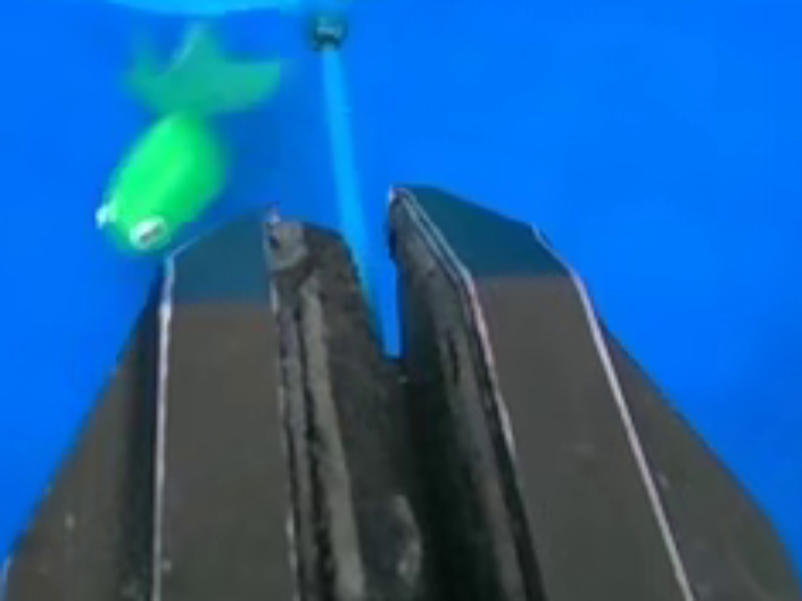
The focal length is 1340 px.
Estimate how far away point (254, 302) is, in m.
0.073
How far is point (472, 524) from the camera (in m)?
0.064
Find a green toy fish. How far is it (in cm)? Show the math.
Pixel: (168, 175)
Edge pixels: (116, 242), (220, 46)
Size in the image = sqrt((220 - 116)^2 + (242 - 46)^2) = 222 px
True size ≈ 3.8 cm
Depth = focal length * true size / size in the image = 1340 * 3.8 / 222 = 22.9 cm
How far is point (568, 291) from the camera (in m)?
0.074
